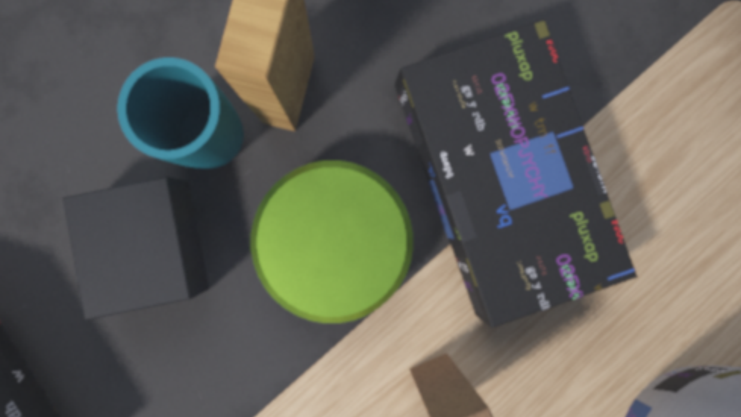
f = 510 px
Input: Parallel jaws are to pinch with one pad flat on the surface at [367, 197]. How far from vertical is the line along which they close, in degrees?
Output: 0 deg
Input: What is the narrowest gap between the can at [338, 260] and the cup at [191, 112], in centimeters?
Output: 3.0 cm
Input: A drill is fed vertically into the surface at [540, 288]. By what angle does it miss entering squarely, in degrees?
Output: 0 deg
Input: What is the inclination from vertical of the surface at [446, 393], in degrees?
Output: 0 deg
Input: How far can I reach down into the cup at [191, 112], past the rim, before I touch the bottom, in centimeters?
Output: 6.9 cm
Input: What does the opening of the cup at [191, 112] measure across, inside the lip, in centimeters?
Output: 3.8 cm
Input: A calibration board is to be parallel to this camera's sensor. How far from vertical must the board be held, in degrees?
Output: 87 deg
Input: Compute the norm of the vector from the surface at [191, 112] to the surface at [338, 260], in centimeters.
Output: 12.4 cm
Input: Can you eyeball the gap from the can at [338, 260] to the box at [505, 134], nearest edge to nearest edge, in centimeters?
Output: 2.1 cm
